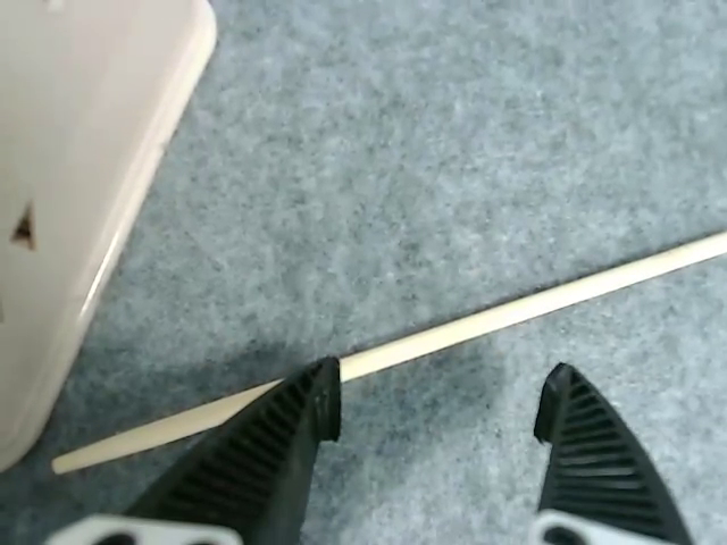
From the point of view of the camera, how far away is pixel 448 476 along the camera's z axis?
12.9 cm

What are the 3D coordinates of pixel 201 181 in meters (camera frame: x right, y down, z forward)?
(-0.046, -0.024, 0.136)

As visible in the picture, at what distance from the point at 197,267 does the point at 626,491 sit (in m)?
0.11

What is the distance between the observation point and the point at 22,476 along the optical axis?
11.9cm

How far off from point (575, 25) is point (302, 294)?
4.52 inches

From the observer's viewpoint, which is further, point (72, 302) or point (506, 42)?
point (506, 42)

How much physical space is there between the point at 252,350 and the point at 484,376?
6.0 centimetres

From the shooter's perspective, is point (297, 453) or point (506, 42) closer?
point (297, 453)

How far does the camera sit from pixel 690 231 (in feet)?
0.48

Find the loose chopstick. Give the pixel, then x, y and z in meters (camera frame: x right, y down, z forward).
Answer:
(512,319), at (0.037, 0.012, 0.136)

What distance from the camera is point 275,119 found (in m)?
0.14

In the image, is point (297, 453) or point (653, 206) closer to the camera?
point (297, 453)

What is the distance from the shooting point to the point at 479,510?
129mm

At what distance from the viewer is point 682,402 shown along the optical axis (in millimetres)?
138

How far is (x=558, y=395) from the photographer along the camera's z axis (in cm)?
10.6

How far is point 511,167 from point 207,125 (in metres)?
0.09

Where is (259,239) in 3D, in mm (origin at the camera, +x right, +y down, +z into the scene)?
(-30, -9, 135)

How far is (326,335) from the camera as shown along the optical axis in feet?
0.43
